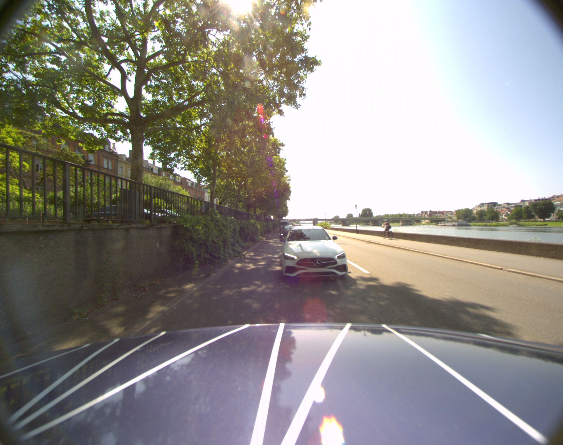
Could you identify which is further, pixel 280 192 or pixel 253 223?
pixel 280 192

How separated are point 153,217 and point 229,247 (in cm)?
521

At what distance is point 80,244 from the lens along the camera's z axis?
10.7ft

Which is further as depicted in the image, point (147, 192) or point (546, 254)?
point (546, 254)

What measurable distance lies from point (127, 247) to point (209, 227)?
3.54 m

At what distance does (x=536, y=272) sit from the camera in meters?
6.17

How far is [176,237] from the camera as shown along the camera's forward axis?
5.78 meters

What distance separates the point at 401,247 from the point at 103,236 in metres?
13.9

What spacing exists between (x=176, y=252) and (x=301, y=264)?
11.8 ft

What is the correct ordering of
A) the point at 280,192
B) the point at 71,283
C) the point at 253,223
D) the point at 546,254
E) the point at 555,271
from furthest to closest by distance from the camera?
1. the point at 280,192
2. the point at 253,223
3. the point at 546,254
4. the point at 555,271
5. the point at 71,283

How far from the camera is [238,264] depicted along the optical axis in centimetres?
848

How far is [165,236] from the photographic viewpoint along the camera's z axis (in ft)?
18.2

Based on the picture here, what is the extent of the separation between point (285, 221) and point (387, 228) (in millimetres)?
24311

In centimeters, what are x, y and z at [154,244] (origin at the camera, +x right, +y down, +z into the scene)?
(-328, 51, 507)

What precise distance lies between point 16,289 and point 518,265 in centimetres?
1255

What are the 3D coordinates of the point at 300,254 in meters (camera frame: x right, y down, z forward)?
(0.53, 0.84, 5.68)

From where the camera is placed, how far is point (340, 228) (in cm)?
3634

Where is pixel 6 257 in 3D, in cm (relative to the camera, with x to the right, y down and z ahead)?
(-333, 39, 239)

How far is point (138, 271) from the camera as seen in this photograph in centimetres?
446

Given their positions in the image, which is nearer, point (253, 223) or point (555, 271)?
point (555, 271)

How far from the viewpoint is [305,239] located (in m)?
8.80

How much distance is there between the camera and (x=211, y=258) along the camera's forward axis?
7644 millimetres

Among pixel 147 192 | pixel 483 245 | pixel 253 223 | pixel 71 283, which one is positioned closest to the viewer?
pixel 71 283
